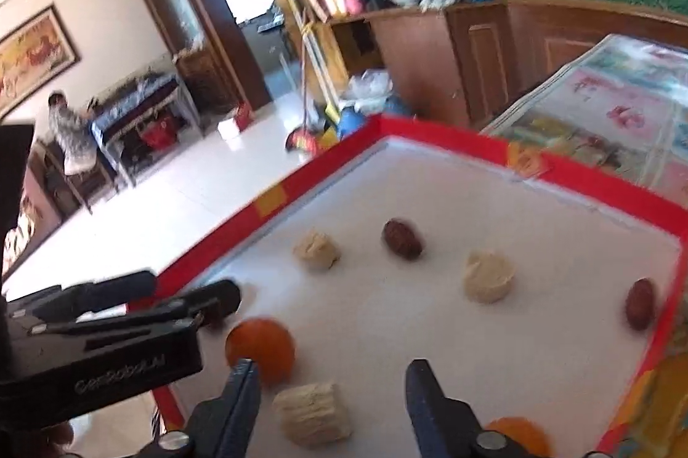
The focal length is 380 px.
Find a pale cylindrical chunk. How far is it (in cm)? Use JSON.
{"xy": [311, 412], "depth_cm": 13.4}
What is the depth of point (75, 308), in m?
0.179
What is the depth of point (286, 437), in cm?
15.1
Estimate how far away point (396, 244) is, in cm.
20.2
